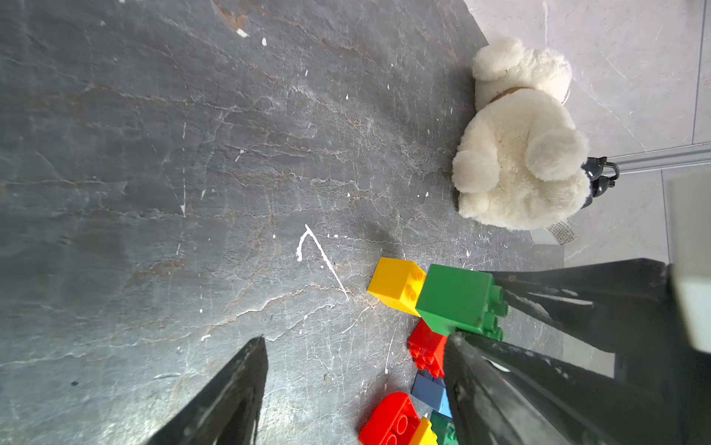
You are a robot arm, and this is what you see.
1. If you kept only the pixel columns with index below width / 2, would the plush toy still be visible?
no
2. If y increases upward from the bottom of the image, is the y of the green brick near column 460, row 302 minus the y of the plush toy positive or negative?
negative
3. If the aim is to nudge the yellow brick near column 398, row 277 so it ends up nearer the plush toy, should the gripper contact the yellow brick near column 398, row 277 on its right or left side from the camera's perspective?
left
4. If the robot collected items in top-down order as shown in the photo, which of the plush toy or the yellow brick near column 398, row 277 would be collected later?
the yellow brick
5. A shout from the camera bounces off each object. Which of the green brick near column 460, row 302 or the plush toy sends its echo back slower?
the plush toy
